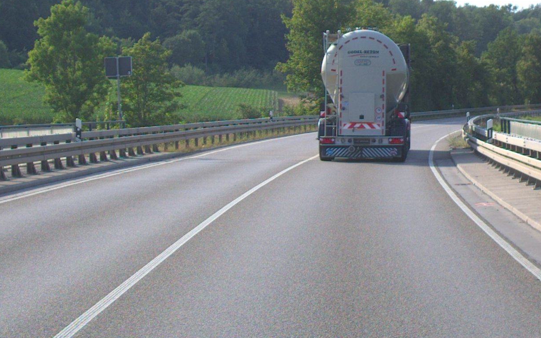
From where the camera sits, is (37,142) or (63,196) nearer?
(63,196)

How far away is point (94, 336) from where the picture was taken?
10.3 metres

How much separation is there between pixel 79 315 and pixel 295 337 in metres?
1.89

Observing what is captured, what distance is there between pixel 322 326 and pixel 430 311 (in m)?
1.26

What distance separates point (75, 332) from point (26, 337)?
1.18 feet

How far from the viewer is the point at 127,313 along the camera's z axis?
37.8ft

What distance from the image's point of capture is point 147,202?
24714mm

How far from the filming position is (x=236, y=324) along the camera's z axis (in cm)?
1088

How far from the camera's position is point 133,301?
12100 millimetres

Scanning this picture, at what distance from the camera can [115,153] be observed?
1598 inches

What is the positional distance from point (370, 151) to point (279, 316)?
3154 cm

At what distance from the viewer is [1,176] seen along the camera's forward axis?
28.7 m

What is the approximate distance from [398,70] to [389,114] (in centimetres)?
125

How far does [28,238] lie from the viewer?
17734mm

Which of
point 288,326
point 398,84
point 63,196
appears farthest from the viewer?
point 398,84

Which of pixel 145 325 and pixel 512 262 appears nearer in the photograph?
pixel 145 325

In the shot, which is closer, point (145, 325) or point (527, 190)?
point (145, 325)

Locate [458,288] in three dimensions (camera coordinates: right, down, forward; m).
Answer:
(1.63, 1.03, 13.15)

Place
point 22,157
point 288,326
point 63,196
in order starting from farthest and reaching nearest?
point 22,157, point 63,196, point 288,326

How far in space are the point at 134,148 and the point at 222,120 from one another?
52.4 ft

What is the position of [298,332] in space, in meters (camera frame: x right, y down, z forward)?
(0.19, 1.12, 10.50)

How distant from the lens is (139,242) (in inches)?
686

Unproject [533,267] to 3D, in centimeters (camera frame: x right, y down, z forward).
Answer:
(263, 98, 1512)
